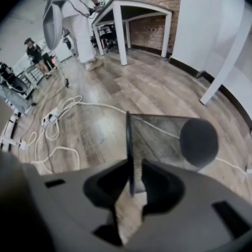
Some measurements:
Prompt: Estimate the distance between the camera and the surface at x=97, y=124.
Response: 42.0 cm.

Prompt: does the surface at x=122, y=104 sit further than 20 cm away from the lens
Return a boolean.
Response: True

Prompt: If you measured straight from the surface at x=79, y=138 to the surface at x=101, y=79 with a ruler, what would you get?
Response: 60.7 cm.

